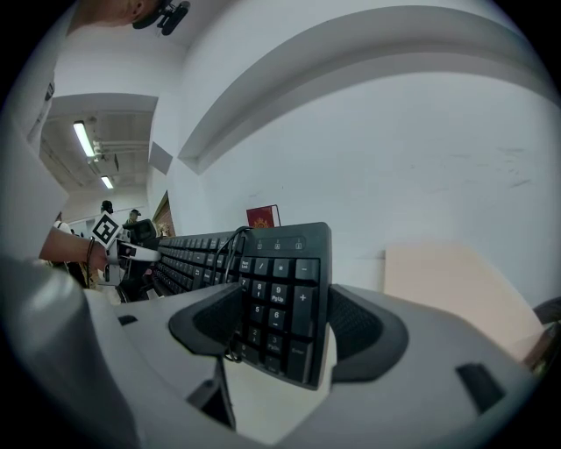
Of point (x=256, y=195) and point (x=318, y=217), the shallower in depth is point (x=318, y=217).
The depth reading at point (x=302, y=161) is 0.428 meters.
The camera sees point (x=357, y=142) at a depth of 0.322 meters.
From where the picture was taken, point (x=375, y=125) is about 0.280 meters away.
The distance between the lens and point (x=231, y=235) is 0.115 meters.
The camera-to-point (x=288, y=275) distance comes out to 0.090 meters.
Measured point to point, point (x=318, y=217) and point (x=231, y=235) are 0.358 meters apart.
